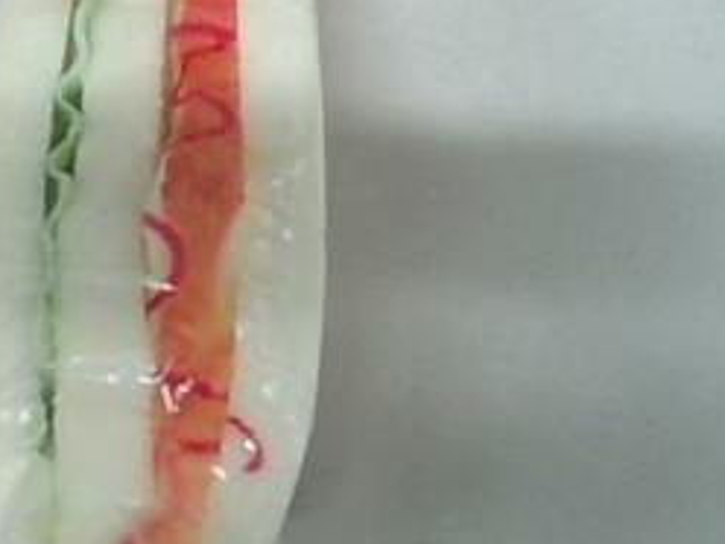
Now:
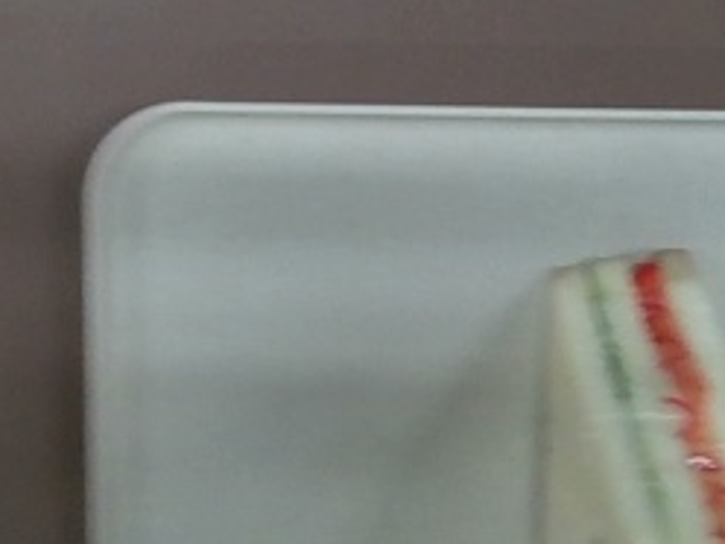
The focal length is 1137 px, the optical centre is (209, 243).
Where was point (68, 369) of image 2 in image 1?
out of view
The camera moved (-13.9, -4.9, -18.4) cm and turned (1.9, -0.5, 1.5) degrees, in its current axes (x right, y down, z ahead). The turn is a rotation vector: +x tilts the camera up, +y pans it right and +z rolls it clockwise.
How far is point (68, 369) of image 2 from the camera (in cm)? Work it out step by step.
In image 1: out of view, so can't triangulate
Depth by eye ≈ 41.2 cm
